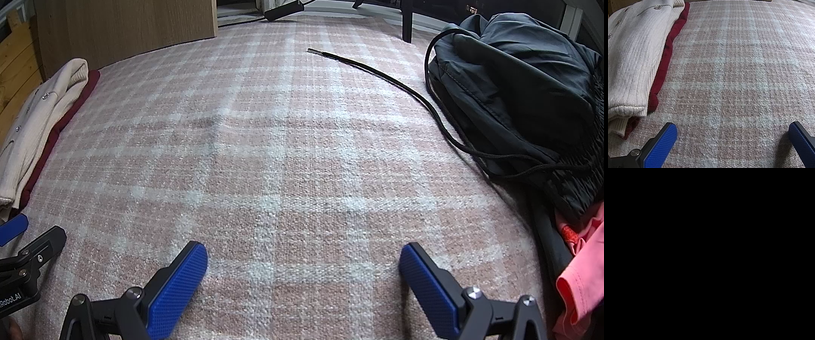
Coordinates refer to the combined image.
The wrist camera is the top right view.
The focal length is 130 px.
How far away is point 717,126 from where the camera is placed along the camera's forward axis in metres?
0.114

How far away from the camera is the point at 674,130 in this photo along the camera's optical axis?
11.0 centimetres

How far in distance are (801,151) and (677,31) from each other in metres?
0.235

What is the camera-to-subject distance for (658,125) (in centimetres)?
12.2

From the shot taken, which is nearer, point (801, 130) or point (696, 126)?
point (801, 130)

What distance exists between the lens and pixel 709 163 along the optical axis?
9.6 centimetres

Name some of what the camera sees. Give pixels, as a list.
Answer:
- plaid blanket (756,58)
- folded dark red garment (669,50)
- folded cream knit cardigan (623,58)

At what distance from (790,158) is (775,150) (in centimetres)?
1.6

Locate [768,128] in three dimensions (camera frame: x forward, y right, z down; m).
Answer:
(0.104, 0.049, 0.040)

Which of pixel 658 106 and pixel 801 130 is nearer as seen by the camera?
pixel 801 130

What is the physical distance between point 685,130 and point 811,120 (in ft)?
0.396

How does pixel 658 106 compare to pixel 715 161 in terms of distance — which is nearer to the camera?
pixel 715 161

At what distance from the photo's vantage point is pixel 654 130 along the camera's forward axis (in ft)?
0.393

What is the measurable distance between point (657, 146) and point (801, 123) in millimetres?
122

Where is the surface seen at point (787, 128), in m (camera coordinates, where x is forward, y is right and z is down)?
(0.101, 0.066, 0.040)

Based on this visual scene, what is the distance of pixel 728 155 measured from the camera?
0.320ft

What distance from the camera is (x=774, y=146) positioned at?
0.094 m

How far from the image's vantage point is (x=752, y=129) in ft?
0.352
